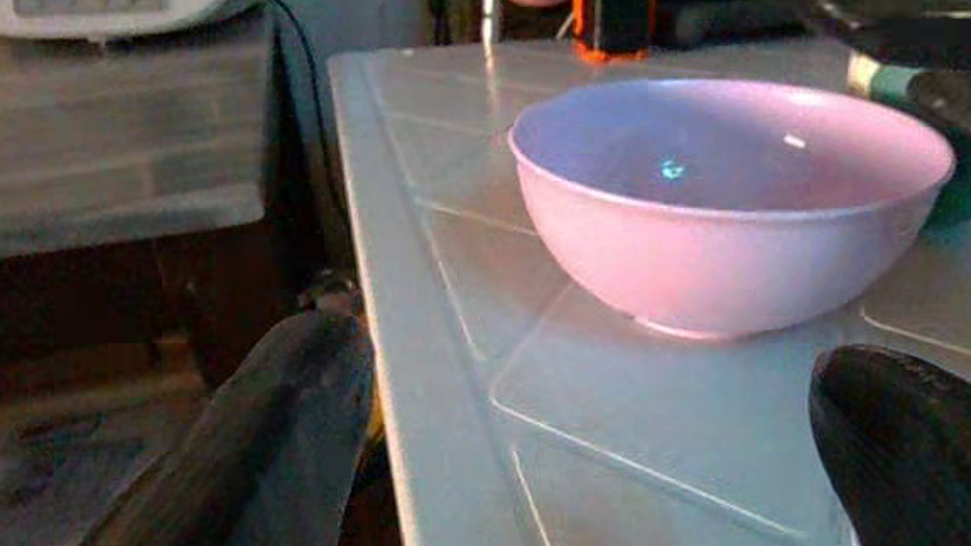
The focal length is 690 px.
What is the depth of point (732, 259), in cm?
18.9
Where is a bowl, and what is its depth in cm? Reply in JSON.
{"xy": [688, 240], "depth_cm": 18.6}
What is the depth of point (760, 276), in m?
0.20
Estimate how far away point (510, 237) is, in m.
0.30
